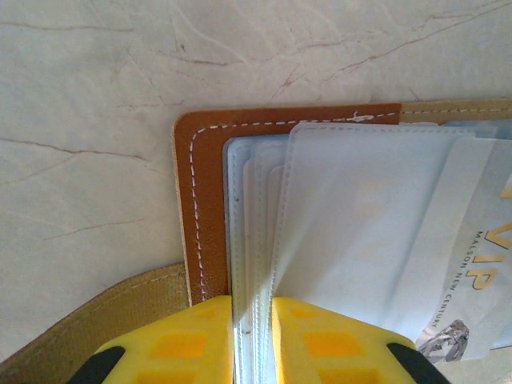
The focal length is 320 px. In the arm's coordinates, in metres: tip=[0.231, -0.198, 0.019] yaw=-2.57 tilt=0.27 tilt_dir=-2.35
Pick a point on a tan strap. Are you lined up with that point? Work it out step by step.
Tan strap: pixel (152, 295)
Where the gripper would land: (254, 311)
Gap right in the image ≈ -0.027 m
Gap up in the image ≈ 0.009 m
Image right, in the arm's axes = (cos(yaw), sin(yaw)) = (cos(-2.57), sin(-2.57)) = (-0.841, -0.541)
Image up, in the arm's axes = (-sin(yaw), cos(yaw)) = (0.541, -0.841)
Move = gap right * image right + gap up * image up = -0.027 * (-0.841, -0.541) + 0.009 * (0.541, -0.841) = (0.028, 0.007) m
Goal = tip + move = (0.231, -0.198) + (0.028, 0.007) = (0.259, -0.191) m
Distance to move = sqrt(0.028^2 + 0.007^2) = 0.029 m
Lined up (within 0.02 m)? 0.029 >= 0.02, so no
